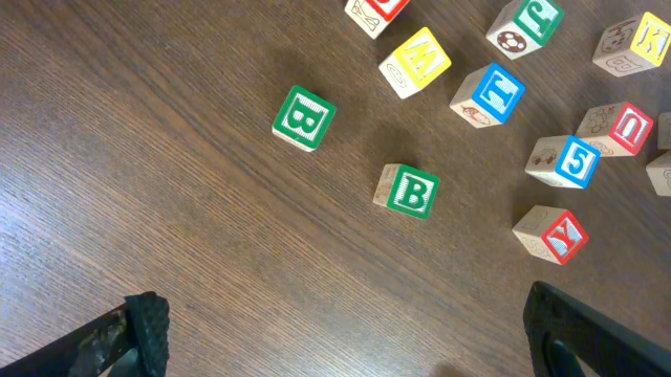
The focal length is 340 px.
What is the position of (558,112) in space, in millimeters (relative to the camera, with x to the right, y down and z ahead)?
(178, -62, 270)

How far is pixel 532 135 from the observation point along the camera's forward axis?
26.8 centimetres

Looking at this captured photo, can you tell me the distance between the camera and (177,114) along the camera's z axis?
22.1cm

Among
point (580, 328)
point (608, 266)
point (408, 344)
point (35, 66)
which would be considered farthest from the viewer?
point (608, 266)

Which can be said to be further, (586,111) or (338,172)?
(586,111)

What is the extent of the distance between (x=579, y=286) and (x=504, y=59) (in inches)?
7.79

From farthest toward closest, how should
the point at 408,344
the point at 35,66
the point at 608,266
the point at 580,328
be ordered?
the point at 608,266
the point at 408,344
the point at 35,66
the point at 580,328

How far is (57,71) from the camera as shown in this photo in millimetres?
208

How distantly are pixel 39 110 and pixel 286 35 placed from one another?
0.529 feet

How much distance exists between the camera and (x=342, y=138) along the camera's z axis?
0.241m

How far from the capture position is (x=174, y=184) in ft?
0.733

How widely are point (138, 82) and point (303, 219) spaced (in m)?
0.139

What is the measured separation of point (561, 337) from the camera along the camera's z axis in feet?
0.248

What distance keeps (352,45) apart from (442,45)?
6.9cm

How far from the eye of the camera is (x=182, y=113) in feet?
0.728

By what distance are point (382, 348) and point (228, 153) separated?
181 mm

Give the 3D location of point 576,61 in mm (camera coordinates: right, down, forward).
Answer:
(193, -103, 271)

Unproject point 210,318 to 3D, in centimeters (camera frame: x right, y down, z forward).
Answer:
(-8.6, 8.9, 23.3)

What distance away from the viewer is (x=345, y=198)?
24.4 cm

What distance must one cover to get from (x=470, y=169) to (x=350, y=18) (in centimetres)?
14.1

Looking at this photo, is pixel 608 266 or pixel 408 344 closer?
pixel 408 344

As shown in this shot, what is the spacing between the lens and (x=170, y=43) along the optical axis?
218 millimetres

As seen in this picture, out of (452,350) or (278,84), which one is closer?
(278,84)
